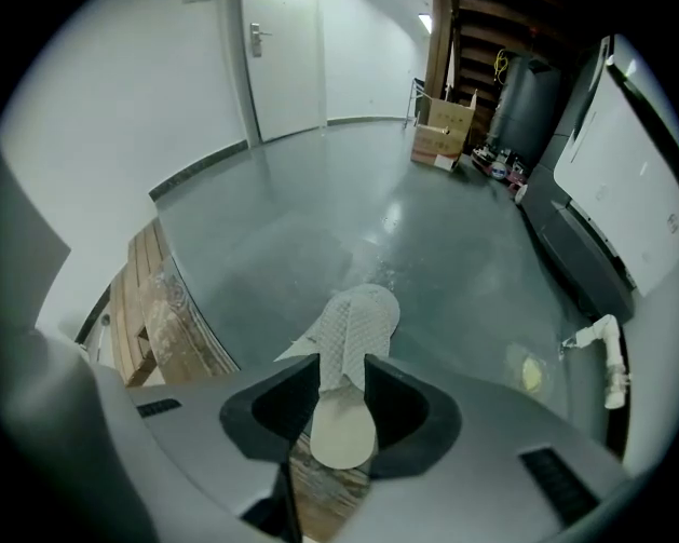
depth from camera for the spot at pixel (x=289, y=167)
around 756 mm
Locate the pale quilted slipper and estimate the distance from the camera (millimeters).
(x=356, y=322), 195 mm
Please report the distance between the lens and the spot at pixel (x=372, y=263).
around 362 mm
